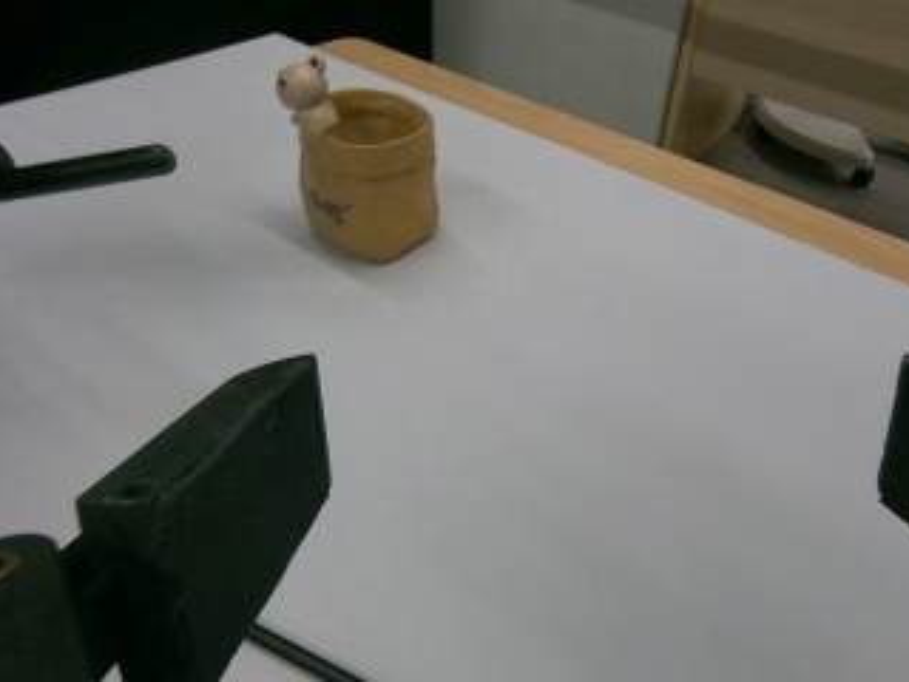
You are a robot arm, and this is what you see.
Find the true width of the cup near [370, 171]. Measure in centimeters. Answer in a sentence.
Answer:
The cup near [370, 171] has a width of 7.8 cm.
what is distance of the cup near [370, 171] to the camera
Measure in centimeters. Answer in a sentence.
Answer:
The cup near [370, 171] lies at roughly 33.1 cm from the camera.
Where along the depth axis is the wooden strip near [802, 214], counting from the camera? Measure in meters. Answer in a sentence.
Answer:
The z-distance from the camera to the wooden strip near [802, 214] is 0.495 m.
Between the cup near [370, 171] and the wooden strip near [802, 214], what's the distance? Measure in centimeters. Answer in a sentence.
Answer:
A string stretched from the cup near [370, 171] to the wooden strip near [802, 214] would measure 34.2 cm.
